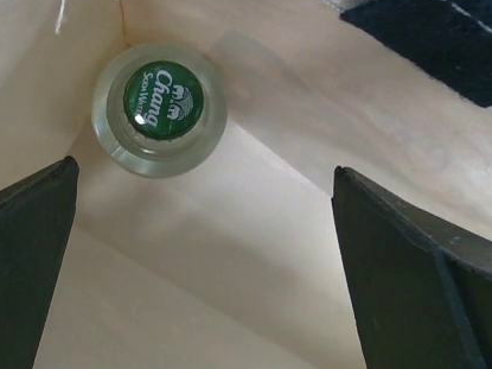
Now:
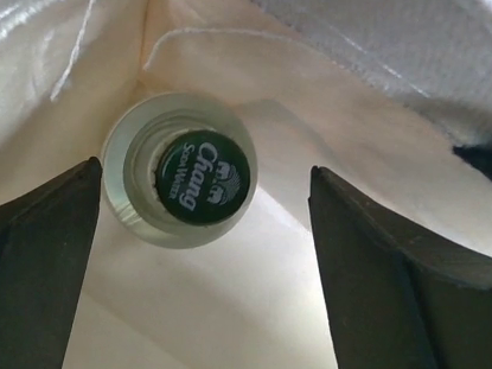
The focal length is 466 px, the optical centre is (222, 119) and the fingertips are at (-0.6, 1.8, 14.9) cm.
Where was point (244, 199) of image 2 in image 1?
[200, 115]
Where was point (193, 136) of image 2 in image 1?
[151, 65]
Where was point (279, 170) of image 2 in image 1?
[258, 113]
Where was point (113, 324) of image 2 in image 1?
[122, 262]
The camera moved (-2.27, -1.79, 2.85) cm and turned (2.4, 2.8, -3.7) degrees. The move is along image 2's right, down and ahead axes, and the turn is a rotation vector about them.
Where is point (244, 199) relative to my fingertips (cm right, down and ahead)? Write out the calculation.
Match in image 1: (200, 115)
Lens distortion: small
With the camera's turn undone = (200, 115) rotated by (-2.4, -2.8, 3.7) degrees = (177, 132)
Disparity in x = 177 − 244 = -67 px
Pixels from centre = 177 − 222 = -45 px
Depth = (focal length × move right − pixels from centre × move ahead) ÷ disparity = (466 × (-2.27) − (-45) × 2.85) ÷ (-67) = (-1057.82 − (-128.25)) ÷ (-67) = -929.57 ÷ (-67) = 13.9 cm
Right of the camera = (x − centre x) × depth ÷ focal length = (244 − 222) × 13.9 ÷ 466 = 0.7 cm
Down from the camera = (y − centre y) × depth ÷ focal length = (199 − 119) × 13.9 ÷ 466 = 2.4 cm
Offset = (right, down, depth) − fingertips = (0.7, 2.4, 13.9) − (-0.6, 1.8, 14.9) = (1.3, 0.6, -1.0) cm
Between the fingers? yes
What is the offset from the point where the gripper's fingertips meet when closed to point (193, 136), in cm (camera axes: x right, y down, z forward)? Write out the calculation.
Match in image 1: (151, 65)
Lens distortion: small
With the camera's turn undone = (151, 65) rotated by (-2.4, -2.8, 3.7) degrees = (131, 79)
Disparity in x = 131 − 193 = -62 px
Pixels from centre = 131 − 222 = -91 px
Depth = (focal length × move right − pixels from centre × move ahead) ÷ disparity = (466 × (-2.27) − (-91) × 2.85) ÷ (-62) = (-1057.82 − (-259.35)) ÷ (-62) = -798.47 ÷ (-62) = 12.9 cm
Right of the camera = (x − centre x) × depth ÷ focal length = (193 − 222) × 12.9 ÷ 466 = -0.8 cm
Down from the camera = (y − centre y) × depth ÷ focal length = (136 − 119) × 12.9 ÷ 466 = 0.5 cm
Offset = (right, down, depth) − fingertips = (-0.8, 0.5, 12.9) − (-0.6, 1.8, 14.9) = (-0.2, -1.3, -2.0) cm
Between the fingers? no
